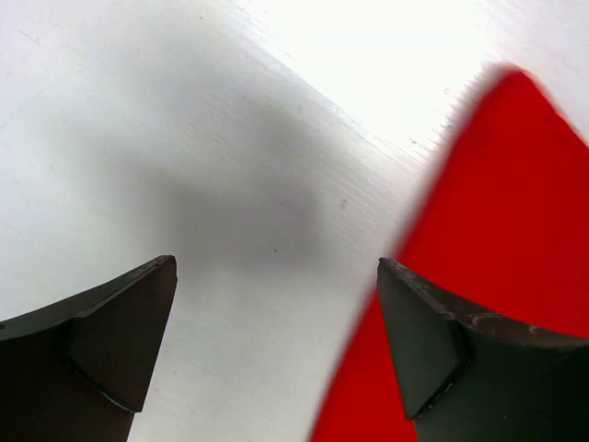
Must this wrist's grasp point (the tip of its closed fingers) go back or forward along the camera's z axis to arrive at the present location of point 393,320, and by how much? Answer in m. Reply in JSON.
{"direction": "back", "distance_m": 0.023}

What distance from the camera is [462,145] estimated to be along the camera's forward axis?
203mm

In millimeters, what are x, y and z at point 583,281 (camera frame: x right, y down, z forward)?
(189, 36, 229)

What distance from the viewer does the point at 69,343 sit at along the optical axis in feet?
0.261

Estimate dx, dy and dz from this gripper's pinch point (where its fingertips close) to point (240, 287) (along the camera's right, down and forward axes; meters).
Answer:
(-0.026, 0.026, 0.095)

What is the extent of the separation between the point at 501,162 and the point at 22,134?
0.921ft

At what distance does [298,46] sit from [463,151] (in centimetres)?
10.8

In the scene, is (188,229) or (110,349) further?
(188,229)

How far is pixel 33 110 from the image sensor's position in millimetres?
207

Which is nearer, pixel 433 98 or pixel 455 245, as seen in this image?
pixel 433 98

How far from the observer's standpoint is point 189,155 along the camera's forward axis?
0.696 feet

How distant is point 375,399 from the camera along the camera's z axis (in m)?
0.275

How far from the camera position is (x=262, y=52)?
19.0 centimetres

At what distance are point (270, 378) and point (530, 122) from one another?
24.0cm

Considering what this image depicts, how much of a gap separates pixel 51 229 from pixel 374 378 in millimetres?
247

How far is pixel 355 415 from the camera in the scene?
28.2 cm

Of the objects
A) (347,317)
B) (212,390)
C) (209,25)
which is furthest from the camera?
(212,390)

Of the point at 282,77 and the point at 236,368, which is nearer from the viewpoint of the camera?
the point at 282,77

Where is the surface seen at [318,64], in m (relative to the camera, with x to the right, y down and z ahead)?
(0.017, -0.085, 0.191)

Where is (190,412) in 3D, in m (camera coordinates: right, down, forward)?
(-0.079, 0.151, 0.290)

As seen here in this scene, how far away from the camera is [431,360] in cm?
9.2

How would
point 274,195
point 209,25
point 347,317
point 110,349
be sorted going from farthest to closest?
point 347,317 → point 274,195 → point 209,25 → point 110,349

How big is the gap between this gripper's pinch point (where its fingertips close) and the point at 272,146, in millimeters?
85

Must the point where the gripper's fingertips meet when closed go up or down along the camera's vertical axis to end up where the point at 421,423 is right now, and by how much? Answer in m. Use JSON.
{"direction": "down", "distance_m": 0.039}

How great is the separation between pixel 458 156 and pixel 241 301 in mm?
164

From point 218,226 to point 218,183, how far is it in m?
0.028

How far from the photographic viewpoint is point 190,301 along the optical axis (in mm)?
250
